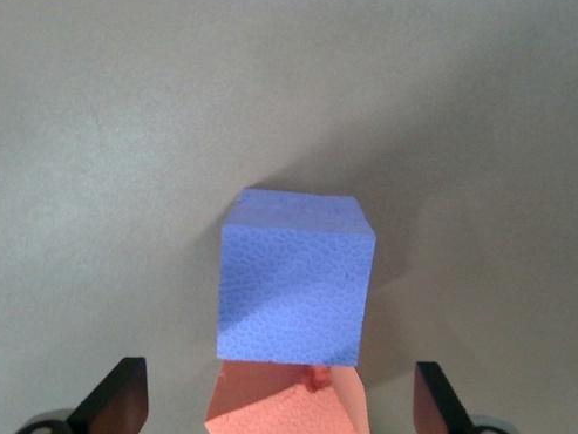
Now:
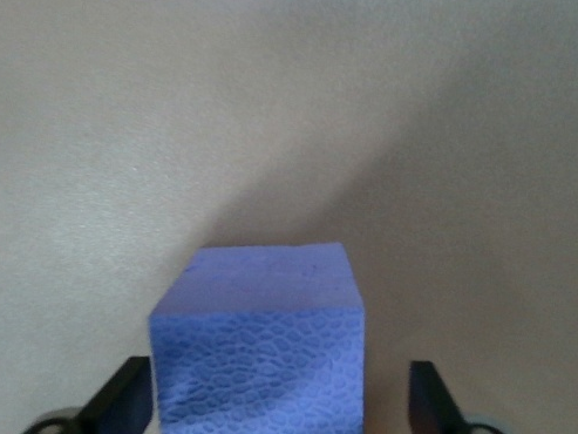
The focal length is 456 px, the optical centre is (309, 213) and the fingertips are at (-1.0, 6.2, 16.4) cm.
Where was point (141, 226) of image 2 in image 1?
[193, 175]
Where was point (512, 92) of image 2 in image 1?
[502, 96]
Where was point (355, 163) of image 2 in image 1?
[373, 138]
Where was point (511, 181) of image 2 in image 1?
[492, 165]
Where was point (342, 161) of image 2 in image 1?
[363, 135]
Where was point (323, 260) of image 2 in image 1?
[342, 207]
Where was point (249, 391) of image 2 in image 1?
[286, 287]
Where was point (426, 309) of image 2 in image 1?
[413, 256]
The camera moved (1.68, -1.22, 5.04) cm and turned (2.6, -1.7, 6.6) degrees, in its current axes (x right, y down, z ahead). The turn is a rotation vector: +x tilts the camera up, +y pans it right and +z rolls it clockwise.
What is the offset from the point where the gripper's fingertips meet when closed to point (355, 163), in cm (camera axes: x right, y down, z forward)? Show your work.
Match in image 1: (373, 138)
Lens distortion: small
Corrected for the turn = (373, 138) rotated by (-2.6, 1.7, -6.6) degrees = (378, 151)
Disparity in x = 378 − 355 = 23 px
Pixels from centre = 378 − 309 = 69 px
Depth = (focal length × move right − pixels from centre × move ahead) ÷ disparity = (456 × 1.68 − 69 × 5.04) ÷ 23 = (766.08 − 347.76) ÷ 23 = 418.32 ÷ 23 = 18.2 cm
Right of the camera = (x − centre x) × depth ÷ focal length = (355 − 309) × 18.2 ÷ 456 = 1.8 cm
Down from the camera = (y − centre y) × depth ÷ focal length = (163 − 213) × 18.2 ÷ 456 = -2.0 cm
Offset = (right, down, depth) − fingertips = (1.8, -2.0, 18.2) − (-1.0, 6.2, 16.4) = (2.8, -8.2, 1.8) cm
Between the fingers? no
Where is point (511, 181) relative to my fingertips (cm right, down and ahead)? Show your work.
Match in image 1: (492, 165)
Lens distortion: small
Corrected for the turn = (492, 165) rotated by (-2.6, 1.7, -6.6) degrees = (501, 164)
Disparity in y = 164 − 181 = -17 px
Pixels from centre = 164 − 213 = -49 px
Depth = (focal length × move down − pixels from centre × move ahead) ÷ disparity = (456 × (-1.22) − (-49) × 5.04) ÷ (-17) = (-556.32 − (-246.96)) ÷ (-17) = -309.36 ÷ (-17) = 18.2 cm
Right of the camera = (x − centre x) × depth ÷ focal length = (511 − 309) × 18.2 ÷ 456 = 8.1 cm
Down from the camera = (y − centre y) × depth ÷ focal length = (181 − 213) × 18.2 ÷ 456 = -1.3 cm
Offset = (right, down, depth) − fingertips = (8.1, -1.3, 18.2) − (-1.0, 6.2, 16.4) = (9.1, -7.5, 1.8) cm
Between the fingers? no
